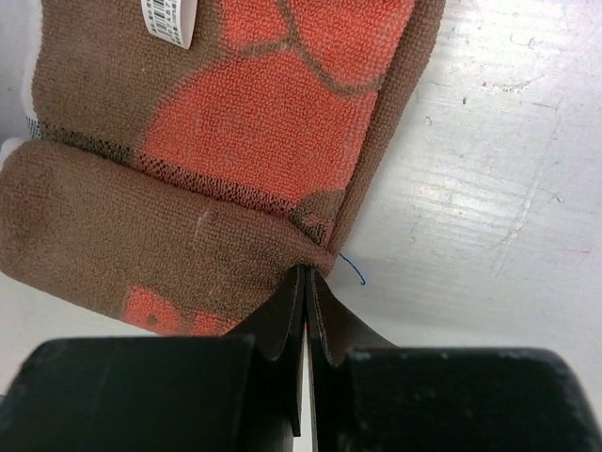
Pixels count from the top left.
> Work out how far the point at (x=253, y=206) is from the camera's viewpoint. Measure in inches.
Around 5.6 inches
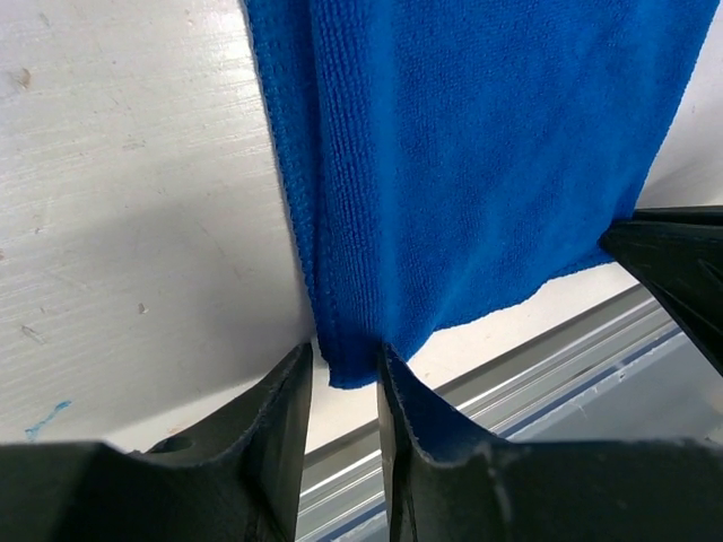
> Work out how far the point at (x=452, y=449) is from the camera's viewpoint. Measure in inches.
Around 2.6 inches
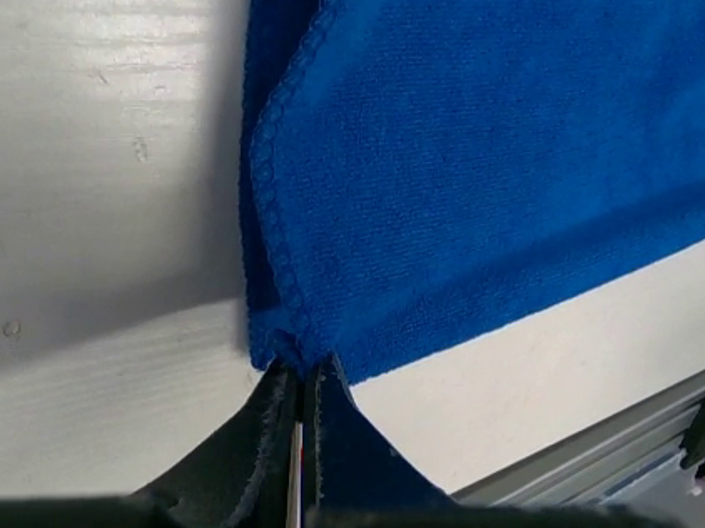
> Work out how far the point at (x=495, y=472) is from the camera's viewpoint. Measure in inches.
Around 12.8 inches
